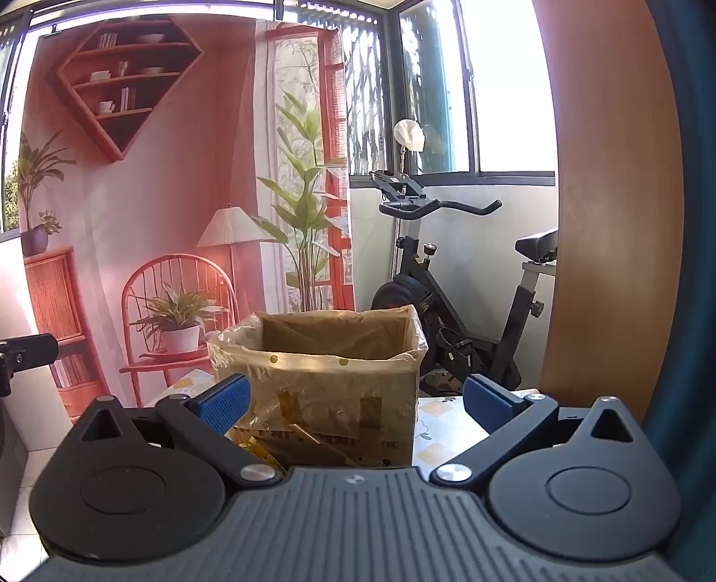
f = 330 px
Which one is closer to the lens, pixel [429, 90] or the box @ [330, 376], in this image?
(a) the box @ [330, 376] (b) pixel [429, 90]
a

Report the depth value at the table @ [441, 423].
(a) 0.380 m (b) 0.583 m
b

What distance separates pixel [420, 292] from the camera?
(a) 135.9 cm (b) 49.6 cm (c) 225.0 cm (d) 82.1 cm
a

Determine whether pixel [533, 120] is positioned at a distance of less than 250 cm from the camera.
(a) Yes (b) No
a

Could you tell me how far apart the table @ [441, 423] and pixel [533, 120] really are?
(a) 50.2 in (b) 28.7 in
a

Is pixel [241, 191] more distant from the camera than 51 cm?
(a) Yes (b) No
a

